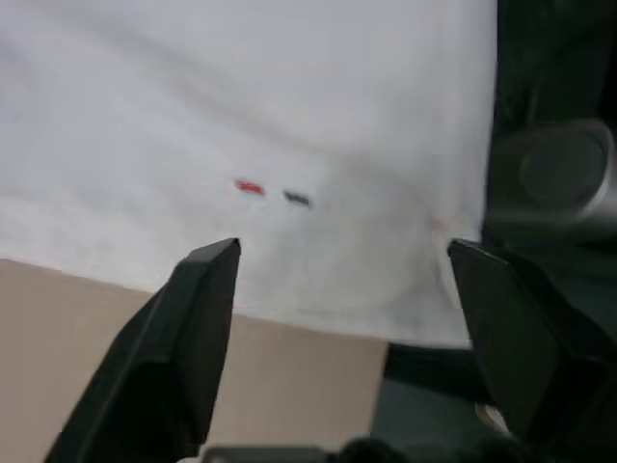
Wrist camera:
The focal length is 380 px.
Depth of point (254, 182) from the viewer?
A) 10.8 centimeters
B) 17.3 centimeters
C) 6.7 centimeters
B
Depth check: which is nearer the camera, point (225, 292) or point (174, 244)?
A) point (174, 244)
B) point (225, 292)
B
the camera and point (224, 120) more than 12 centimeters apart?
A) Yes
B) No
A
